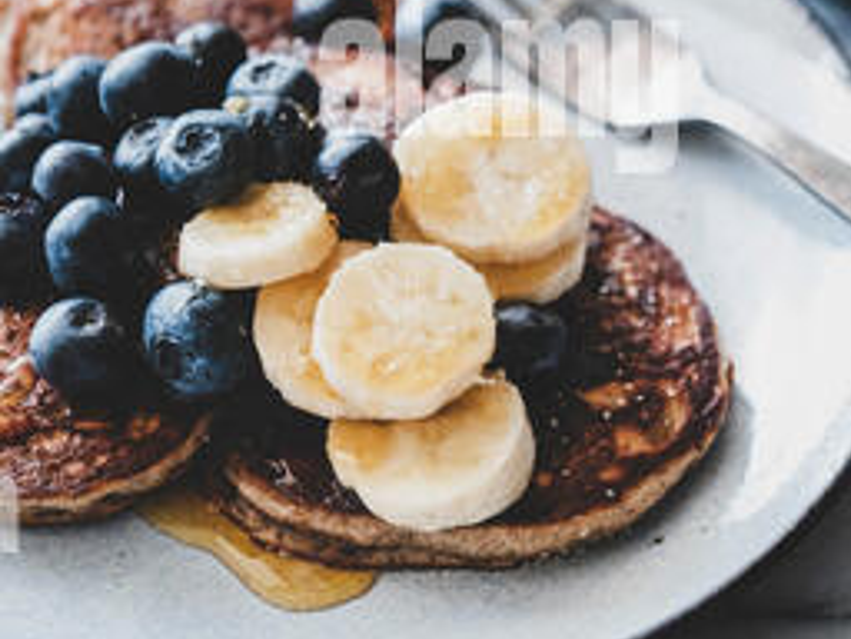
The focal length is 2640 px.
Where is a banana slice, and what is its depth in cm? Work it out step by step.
Position in the image: (440, 460)
Edges: (340, 480), (533, 444)
Size in the image = sqrt((533 - 340)**2 + (480 - 444)**2) = 196 px
Physical size ~ 3.0 cm
Depth = focal length * physical size / size in the image = 2640 * 3.0 / 196 = 40.4 cm
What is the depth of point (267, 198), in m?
0.42
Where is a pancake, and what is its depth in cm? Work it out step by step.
Position in the image: (576, 430)
Edges: (257, 537), (716, 351)
Size in the image = sqrt((716 - 257)**2 + (537 - 351)**2) = 495 px
Physical size ~ 7.7 cm
Depth = focal length * physical size / size in the image = 2640 * 7.7 / 495 = 41.1 cm
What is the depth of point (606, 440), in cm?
41.1
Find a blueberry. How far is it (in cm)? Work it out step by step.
Position in the image: (201, 341)
Edges: (167, 287), (231, 394)
Size in the image = sqrt((231 - 167)**2 + (394 - 287)**2) = 125 px
Physical size ~ 1.9 cm
Depth = focal length * physical size / size in the image = 2640 * 1.9 / 125 = 40.1 cm
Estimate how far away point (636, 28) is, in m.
0.49
